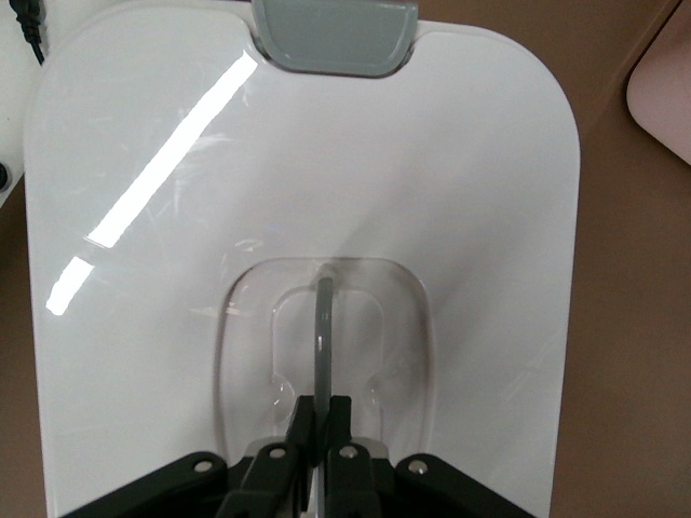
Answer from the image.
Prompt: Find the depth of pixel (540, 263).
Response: about 18.1 centimeters

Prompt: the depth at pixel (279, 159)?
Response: about 16.7 centimeters

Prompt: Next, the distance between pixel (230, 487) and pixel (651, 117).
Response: about 49.4 centimeters

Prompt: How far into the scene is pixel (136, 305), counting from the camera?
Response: about 16.9 centimeters

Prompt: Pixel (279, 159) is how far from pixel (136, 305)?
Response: about 8.3 centimeters

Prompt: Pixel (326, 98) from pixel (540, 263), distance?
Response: about 11.4 centimeters

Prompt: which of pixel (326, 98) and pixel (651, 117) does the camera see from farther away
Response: pixel (651, 117)

